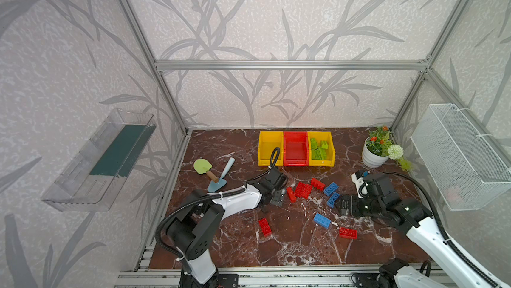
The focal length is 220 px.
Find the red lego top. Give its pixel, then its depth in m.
(316, 183), 0.986 m
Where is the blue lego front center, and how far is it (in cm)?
(322, 220), 88.6 cm
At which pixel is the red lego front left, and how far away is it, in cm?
(263, 223), 87.3 cm
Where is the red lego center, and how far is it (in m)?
(303, 190), 0.968 m
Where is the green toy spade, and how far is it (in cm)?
(201, 165), 107.4 cm
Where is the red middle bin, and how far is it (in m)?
(296, 144), 1.194 m
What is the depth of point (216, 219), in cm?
46.9
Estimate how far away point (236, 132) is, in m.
1.220
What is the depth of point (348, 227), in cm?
88.5
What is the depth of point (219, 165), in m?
1.081
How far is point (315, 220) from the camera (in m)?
0.890
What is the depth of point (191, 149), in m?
1.147
